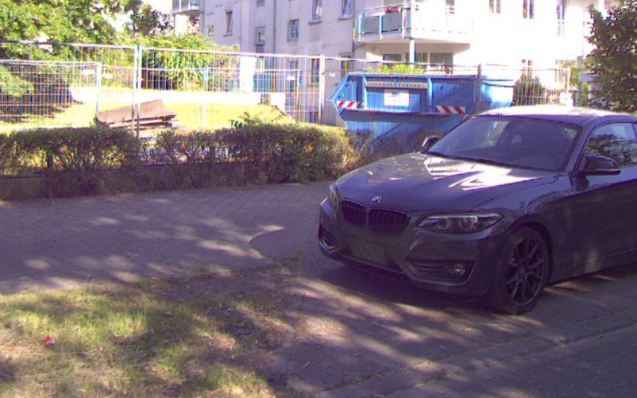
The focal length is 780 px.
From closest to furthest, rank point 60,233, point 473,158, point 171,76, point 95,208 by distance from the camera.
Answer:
point 473,158
point 60,233
point 95,208
point 171,76

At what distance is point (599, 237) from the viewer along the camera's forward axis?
6695 millimetres

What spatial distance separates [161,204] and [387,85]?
30.7 feet

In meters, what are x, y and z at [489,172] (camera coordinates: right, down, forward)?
(1.31, -0.20, 6.22)

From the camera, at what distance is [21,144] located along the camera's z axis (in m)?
9.49

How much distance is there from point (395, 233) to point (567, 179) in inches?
58.2

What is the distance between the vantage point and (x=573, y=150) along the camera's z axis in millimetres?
6626

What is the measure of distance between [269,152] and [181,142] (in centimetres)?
166

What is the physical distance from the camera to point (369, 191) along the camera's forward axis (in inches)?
239

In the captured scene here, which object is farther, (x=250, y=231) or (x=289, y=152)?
(x=289, y=152)

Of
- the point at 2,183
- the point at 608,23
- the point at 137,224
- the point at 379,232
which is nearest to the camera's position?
the point at 379,232

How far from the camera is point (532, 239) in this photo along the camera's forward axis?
20.2ft

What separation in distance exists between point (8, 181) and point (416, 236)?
6.07m

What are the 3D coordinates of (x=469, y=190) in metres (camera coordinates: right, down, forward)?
(1.07, -0.07, 5.77)

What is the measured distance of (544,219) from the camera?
6115 mm

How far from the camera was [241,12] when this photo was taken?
41281 millimetres

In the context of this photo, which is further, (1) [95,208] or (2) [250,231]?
(1) [95,208]

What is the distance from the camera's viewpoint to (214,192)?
10274mm

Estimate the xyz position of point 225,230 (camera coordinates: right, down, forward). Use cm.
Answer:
(-97, 31, 812)

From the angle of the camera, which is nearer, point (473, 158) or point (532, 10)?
point (473, 158)

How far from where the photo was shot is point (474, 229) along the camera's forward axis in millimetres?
5718

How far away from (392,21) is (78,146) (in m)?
21.8

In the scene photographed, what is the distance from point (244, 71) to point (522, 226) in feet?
110
